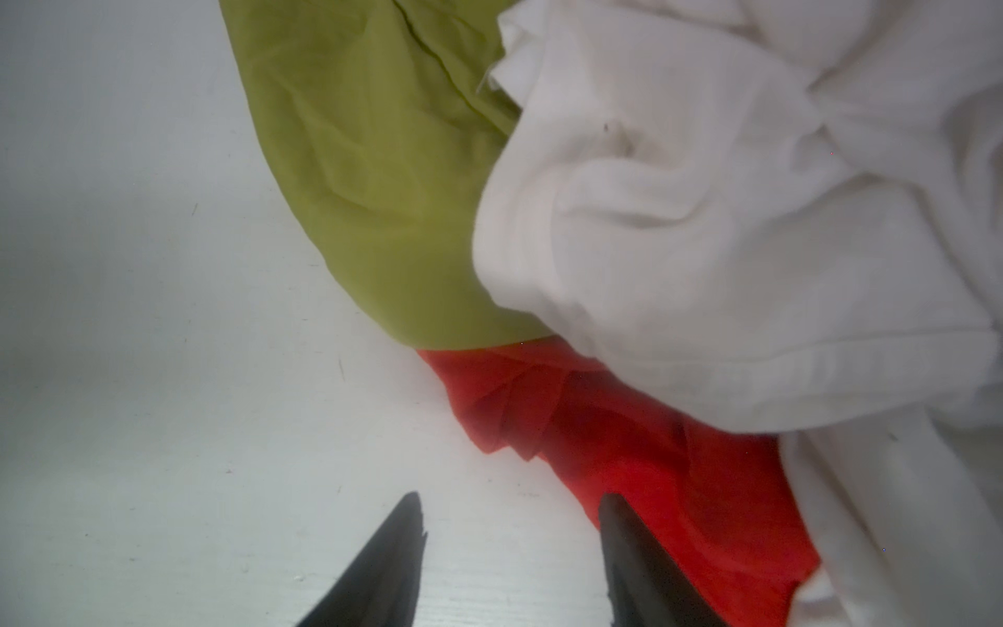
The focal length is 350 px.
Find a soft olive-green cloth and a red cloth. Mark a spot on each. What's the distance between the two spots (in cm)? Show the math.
Soft olive-green cloth: pixel (357, 136), depth ≈ 12.6 cm
Red cloth: pixel (534, 399), depth ≈ 11.5 cm
Offset in the image plane ≈ 10.6 cm
Depth offset = 12.6 - 11.5 = 1.1 cm
Total distance = sqrt(offset in the image plane^2 + depth offset^2) = sqrt(10.6^2 + 1.1^2) = 10.7 cm
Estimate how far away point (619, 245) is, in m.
0.071
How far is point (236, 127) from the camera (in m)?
0.176
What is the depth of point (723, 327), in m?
0.076
